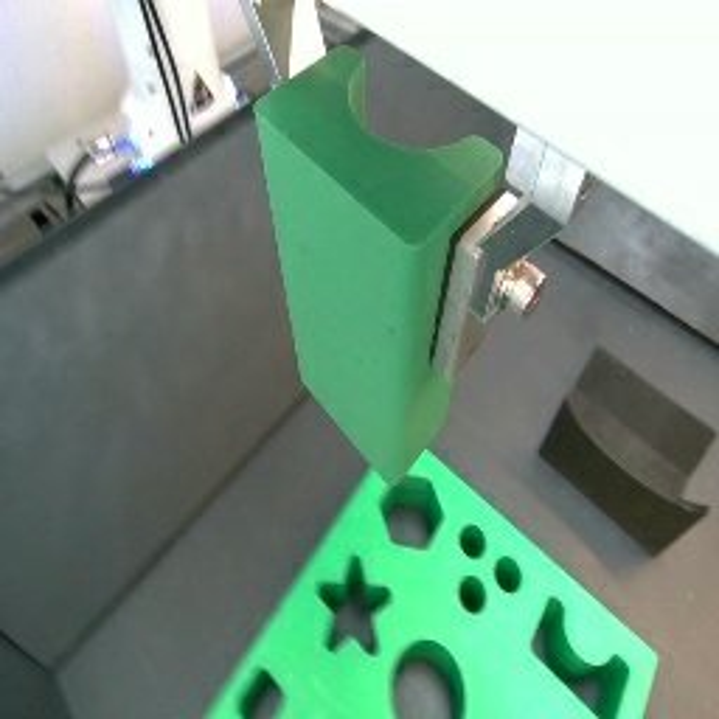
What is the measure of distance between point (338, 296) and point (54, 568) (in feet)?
1.15

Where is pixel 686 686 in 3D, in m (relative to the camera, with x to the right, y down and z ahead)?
(0.267, 0.194, 0.348)

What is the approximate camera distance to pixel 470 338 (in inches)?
5.35

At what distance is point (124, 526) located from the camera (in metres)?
0.39

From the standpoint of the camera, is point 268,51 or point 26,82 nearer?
point 268,51

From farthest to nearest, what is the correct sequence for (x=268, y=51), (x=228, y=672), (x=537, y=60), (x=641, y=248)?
(x=641, y=248) → (x=228, y=672) → (x=268, y=51) → (x=537, y=60)

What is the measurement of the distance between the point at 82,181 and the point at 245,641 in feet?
1.70

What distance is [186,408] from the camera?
16.22 inches

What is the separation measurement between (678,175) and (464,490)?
333 mm

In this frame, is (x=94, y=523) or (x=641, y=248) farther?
(x=641, y=248)

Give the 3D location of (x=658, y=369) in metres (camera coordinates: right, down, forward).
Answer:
(0.345, 0.006, 0.489)

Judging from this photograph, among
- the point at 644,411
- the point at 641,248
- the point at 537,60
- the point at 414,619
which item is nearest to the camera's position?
the point at 537,60

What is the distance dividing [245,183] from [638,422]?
435mm

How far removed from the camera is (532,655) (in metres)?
0.32

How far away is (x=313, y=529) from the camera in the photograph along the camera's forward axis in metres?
0.41

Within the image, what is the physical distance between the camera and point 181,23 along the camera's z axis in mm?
503

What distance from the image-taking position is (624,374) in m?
0.45

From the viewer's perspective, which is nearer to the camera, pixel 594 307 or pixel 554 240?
pixel 594 307

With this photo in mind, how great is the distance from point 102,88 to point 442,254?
82.1 centimetres

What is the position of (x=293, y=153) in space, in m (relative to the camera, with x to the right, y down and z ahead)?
(-0.017, -0.045, 0.126)

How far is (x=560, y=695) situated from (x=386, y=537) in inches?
5.73

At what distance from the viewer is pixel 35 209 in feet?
2.14

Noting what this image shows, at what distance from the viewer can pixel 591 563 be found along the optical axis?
39.4 centimetres
